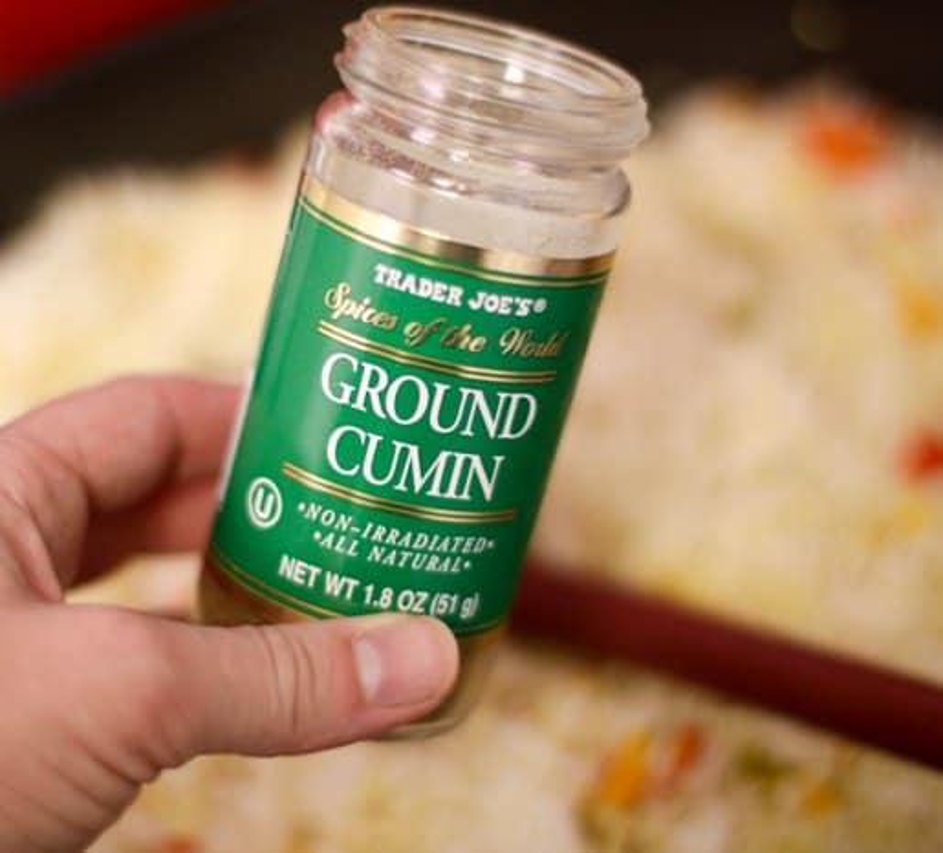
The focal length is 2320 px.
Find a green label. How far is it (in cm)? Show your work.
Position in the image: (398, 429)
Edges: (328, 615), (460, 260)
Span in pixels = √((460 − 328)² + (615 − 260)²) = 379 px
True span ≈ 5.3 cm
Depth = focal length × true span / span in pixels = 2320 × 5.3 / 379 = 32.4 cm
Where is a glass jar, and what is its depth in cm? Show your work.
Position in the image: (425, 332)
Edges: (398, 733), (508, 24)
Span in pixels = √((508 − 398)² + (733 − 24)²) = 717 px
True span ≈ 10.0 cm
Depth = focal length × true span / span in pixels = 2320 × 10.0 / 717 = 32.4 cm
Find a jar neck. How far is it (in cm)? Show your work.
Position in the image: (487, 96)
Edges: (337, 59), (645, 132)
Span in pixels = √((645 − 337)² + (132 − 59)²) = 317 px
True span ≈ 4.4 cm
Depth = focal length × true span / span in pixels = 2320 × 4.4 / 317 = 32.2 cm
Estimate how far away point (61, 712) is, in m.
0.29
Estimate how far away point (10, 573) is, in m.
0.31
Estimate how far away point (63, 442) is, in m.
0.35
